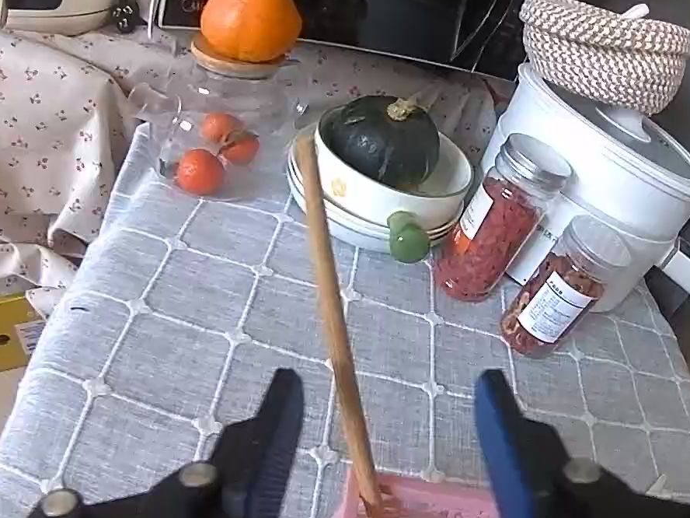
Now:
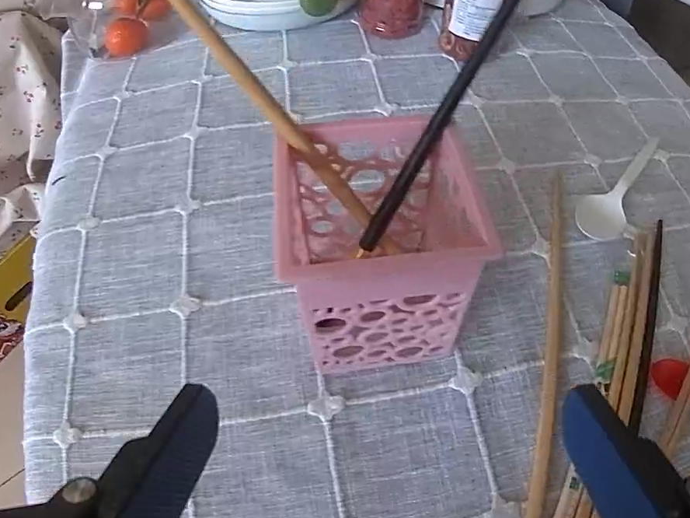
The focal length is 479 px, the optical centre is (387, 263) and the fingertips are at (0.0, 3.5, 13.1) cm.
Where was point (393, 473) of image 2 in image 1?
out of view
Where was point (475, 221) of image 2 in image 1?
out of view
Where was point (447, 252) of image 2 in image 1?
out of view
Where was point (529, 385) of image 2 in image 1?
out of view
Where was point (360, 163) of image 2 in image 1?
[416, 513]
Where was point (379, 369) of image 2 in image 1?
out of view
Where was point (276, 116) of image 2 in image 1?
[359, 449]
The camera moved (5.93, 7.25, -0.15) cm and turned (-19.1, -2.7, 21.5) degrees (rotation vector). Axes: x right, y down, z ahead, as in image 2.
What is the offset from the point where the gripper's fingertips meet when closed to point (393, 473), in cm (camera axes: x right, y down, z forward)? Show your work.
Same point in image 1: out of view, so can't triangulate
Depth by eye ≈ 20.8 cm
Right of the camera ≈ 0.3 cm
Down from the camera ≈ 9.8 cm
From the fingertips = (right, down, depth) - fingertips = (0.3, 9.8, 20.8) - (0.0, 3.5, 13.1) = (0.3, 6.3, 7.7) cm
Between the fingers? no
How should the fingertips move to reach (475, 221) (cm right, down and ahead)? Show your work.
Same point in image 1: out of view, so can't triangulate
Depth by eye ≈ 16.9 cm
Right of the camera = (x - centre x) * depth / focal length = (475 - 387) * 16.9 / 479 = 3.1 cm
Down from the camera = (y - centre y) * depth / focal length = (221 - 263) * 16.9 / 479 = -1.5 cm
From the fingertips = (right, down, depth) - fingertips = (3.1, -1.5, 16.9) - (0.0, 3.5, 13.1) = (3.1, -5.0, 3.8) cm
Between the fingers? no
